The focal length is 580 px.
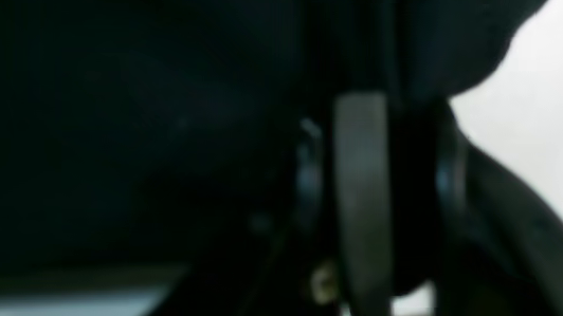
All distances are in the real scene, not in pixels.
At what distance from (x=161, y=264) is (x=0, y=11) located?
5.9cm

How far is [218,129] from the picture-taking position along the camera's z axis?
0.420ft

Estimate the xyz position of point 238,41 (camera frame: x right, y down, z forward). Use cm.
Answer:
(-0.8, -2.4, 12.6)

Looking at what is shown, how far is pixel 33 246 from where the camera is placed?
0.134 meters

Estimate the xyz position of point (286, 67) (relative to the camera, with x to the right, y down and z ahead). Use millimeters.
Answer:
(2, -19, 126)

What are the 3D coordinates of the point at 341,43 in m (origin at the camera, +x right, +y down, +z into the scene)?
(0.013, -0.024, 0.123)

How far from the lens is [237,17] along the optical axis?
124mm

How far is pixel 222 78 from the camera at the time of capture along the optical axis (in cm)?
12.8

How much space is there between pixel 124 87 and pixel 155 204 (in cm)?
2.5

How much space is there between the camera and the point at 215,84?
12.8cm

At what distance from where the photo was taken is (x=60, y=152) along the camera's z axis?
130mm

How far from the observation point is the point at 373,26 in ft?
0.393

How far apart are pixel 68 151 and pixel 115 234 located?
0.064ft

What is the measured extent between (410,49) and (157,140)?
0.056 m

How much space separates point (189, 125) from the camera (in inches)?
5.05

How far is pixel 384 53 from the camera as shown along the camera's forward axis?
0.392 feet

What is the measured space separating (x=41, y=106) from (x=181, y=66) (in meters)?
0.028

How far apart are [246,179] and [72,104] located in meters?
0.037
